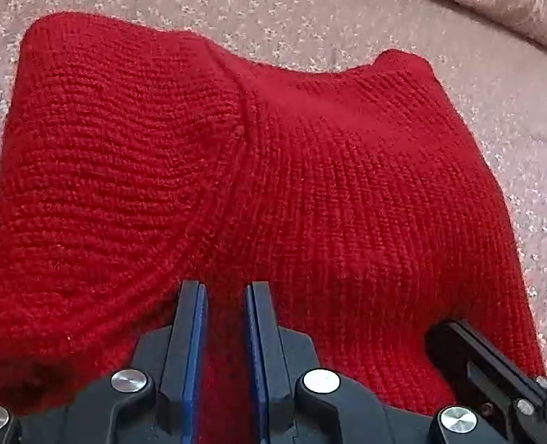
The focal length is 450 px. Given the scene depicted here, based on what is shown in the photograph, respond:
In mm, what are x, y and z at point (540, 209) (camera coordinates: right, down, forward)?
(228, -6, 330)

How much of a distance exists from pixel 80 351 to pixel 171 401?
27 millimetres

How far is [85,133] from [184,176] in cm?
3.1

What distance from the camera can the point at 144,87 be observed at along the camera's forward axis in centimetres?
13.1

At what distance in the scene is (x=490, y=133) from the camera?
1.228 feet

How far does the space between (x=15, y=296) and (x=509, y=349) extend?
171 mm

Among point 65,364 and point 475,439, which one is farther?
point 65,364

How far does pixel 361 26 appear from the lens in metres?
0.40

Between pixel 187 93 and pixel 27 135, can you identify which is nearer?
pixel 27 135

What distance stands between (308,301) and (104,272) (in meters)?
0.06

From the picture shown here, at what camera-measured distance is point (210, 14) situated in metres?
0.31

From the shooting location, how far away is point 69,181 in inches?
4.03

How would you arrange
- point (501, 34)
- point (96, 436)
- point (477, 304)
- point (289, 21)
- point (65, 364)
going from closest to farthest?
point (96, 436) < point (65, 364) < point (477, 304) < point (289, 21) < point (501, 34)

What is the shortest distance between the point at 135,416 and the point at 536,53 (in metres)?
0.83

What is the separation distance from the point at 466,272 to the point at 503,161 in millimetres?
239

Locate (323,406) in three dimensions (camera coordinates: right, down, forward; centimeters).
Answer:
(1.0, 3.4, 7.8)

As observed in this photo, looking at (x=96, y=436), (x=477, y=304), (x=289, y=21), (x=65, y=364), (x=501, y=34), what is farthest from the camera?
(x=501, y=34)

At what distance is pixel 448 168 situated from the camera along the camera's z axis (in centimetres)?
18.6

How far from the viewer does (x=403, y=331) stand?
0.15 metres

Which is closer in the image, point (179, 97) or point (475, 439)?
point (475, 439)

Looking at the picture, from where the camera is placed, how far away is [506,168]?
13.64 inches

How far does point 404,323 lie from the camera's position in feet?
0.48

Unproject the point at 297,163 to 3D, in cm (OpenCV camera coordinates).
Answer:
(0.8, -2.0, 14.9)
